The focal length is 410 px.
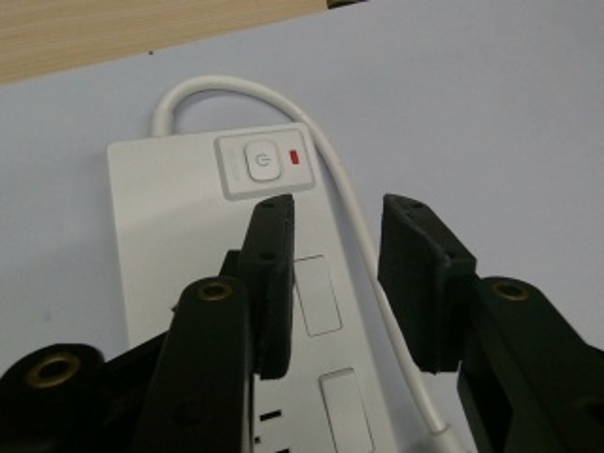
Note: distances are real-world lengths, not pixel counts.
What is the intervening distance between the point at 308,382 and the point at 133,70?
168mm

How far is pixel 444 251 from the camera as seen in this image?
0.08 metres

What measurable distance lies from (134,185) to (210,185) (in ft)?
0.09

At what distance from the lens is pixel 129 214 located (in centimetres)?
15.6

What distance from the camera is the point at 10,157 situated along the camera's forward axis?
179mm

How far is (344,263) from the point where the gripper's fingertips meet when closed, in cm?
5.5

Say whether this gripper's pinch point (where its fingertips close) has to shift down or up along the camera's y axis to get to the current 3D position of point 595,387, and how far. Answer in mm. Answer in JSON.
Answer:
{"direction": "down", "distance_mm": 19}

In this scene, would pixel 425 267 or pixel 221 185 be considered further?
pixel 221 185

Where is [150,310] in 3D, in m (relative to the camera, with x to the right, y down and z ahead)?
(-0.054, 0.030, 0.146)

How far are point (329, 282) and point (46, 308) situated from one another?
112mm

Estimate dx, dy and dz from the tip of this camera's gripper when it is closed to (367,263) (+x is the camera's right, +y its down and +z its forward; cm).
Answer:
(1.7, 1.4, 7.0)

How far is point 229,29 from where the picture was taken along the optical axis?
0.25 metres

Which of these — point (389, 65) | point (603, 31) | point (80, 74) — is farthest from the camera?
point (603, 31)

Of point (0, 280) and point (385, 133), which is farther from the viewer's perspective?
point (385, 133)

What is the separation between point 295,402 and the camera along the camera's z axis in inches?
5.66

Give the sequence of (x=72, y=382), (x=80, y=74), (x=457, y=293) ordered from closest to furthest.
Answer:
(x=72, y=382)
(x=457, y=293)
(x=80, y=74)

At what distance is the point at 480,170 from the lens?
22.1 cm

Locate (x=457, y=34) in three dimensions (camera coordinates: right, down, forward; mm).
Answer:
(97, -119, 252)

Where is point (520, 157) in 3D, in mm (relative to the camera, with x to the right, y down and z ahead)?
(124, -39, 230)

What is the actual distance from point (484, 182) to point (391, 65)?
8.5cm

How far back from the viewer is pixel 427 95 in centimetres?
23.1

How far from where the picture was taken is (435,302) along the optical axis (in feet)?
0.26

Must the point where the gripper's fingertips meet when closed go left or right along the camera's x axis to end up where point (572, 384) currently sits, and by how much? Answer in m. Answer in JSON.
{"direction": "right", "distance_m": 0.024}

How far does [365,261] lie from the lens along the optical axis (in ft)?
0.60

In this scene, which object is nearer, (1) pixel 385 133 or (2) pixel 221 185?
(2) pixel 221 185

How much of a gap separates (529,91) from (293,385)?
0.739ft

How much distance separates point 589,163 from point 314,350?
207 mm
